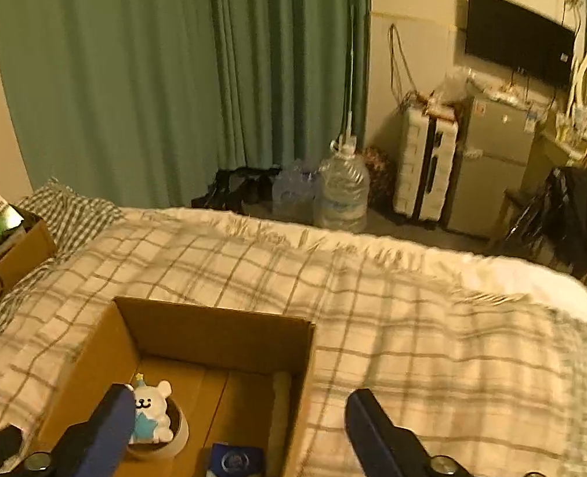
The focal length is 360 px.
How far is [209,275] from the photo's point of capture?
20.29 inches

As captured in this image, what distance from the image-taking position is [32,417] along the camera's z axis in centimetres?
29.6

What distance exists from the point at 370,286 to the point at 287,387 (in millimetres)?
193

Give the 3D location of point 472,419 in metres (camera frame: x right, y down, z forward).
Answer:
(0.198, 0.181, 0.314)

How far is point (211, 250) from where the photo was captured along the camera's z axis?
575 millimetres

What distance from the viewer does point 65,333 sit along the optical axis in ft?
1.31

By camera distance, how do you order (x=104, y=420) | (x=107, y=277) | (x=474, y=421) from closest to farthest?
(x=104, y=420)
(x=474, y=421)
(x=107, y=277)

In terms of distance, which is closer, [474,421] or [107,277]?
[474,421]

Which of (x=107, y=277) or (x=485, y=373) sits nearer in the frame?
(x=485, y=373)

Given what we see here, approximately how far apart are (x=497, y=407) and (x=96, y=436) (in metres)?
0.40

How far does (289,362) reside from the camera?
0.38 meters

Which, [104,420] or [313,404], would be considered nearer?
[104,420]

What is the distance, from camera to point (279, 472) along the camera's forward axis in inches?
11.80

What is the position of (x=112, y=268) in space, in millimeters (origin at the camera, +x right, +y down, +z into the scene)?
(-285, 41, 519)

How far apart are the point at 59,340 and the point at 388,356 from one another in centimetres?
42.2

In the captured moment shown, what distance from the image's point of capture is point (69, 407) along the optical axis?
0.28 meters

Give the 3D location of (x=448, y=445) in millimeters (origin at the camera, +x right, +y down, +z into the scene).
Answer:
(166, 200, 298)

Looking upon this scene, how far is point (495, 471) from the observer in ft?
0.90

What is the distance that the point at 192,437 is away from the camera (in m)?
0.34

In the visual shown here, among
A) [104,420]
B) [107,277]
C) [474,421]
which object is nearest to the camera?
[104,420]

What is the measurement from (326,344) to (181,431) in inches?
7.74

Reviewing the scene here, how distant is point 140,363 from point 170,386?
3.06 inches

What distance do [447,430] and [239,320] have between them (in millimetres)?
250
